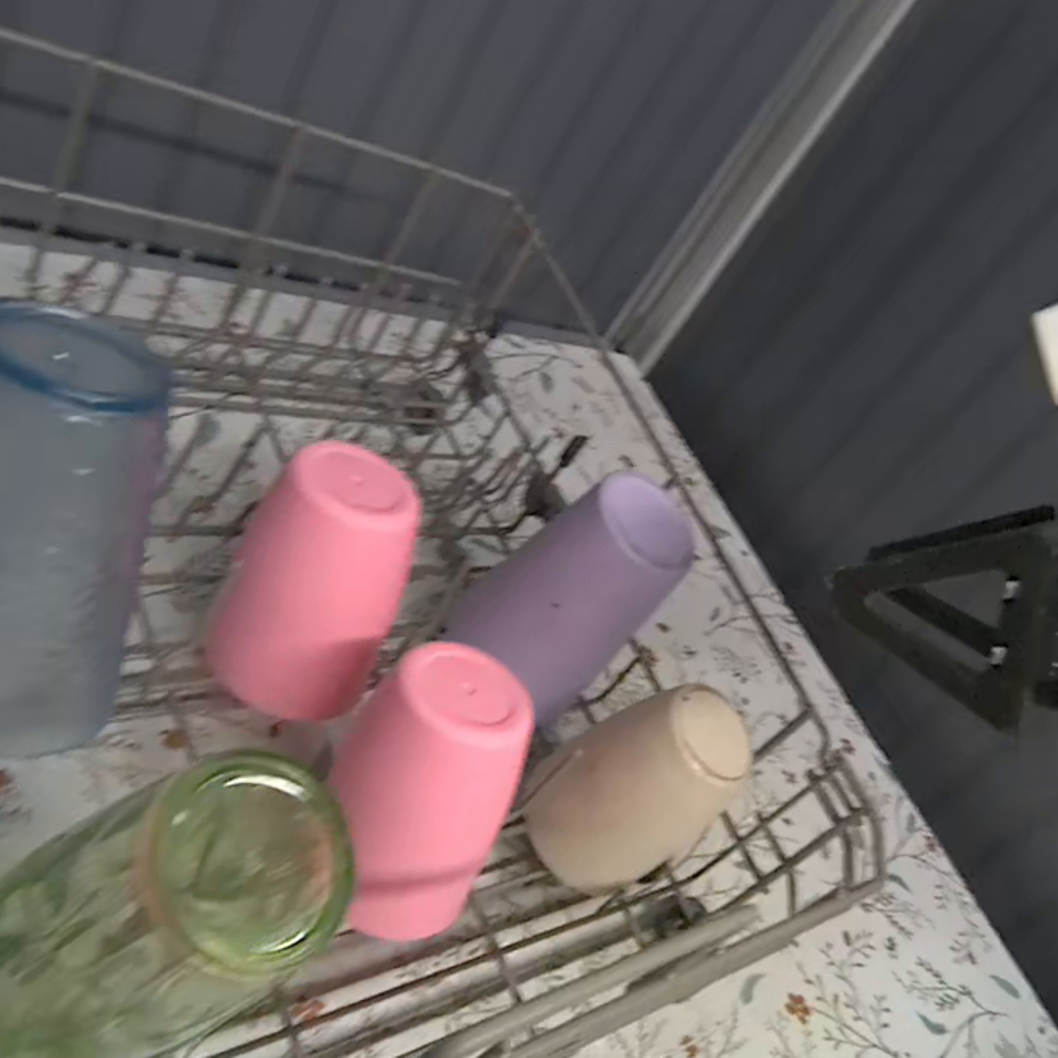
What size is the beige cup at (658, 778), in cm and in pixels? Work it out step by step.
Real size ≈ 11.9 cm
Opposite edges: (534, 843), (746, 734)
Apparent size = sqrt((746 - 534)^2 + (843 - 734)^2) = 238 px
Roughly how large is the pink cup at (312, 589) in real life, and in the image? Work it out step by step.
Real size ≈ 12.0 cm
Opposite edges: (268, 712), (364, 448)
Apparent size = sqrt((364 - 268)^2 + (712 - 448)^2) = 281 px
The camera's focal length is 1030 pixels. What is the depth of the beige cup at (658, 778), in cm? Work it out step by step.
Depth = focal length * real size / apparent size = 1030 * 11.9 / 238 = 51.5 cm
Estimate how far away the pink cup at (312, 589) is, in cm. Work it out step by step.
Depth = focal length * real size / apparent size = 1030 * 12.0 / 281 = 44.0 cm
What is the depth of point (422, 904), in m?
0.435
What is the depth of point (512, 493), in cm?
75.7
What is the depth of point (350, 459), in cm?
45.6
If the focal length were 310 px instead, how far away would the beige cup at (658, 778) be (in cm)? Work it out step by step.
Depth = focal length * real size / apparent size = 310 * 11.9 / 238 = 15.5 cm
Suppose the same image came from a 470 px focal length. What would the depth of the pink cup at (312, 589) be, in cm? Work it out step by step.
Depth = focal length * real size / apparent size = 470 * 12.0 / 281 = 20.1 cm
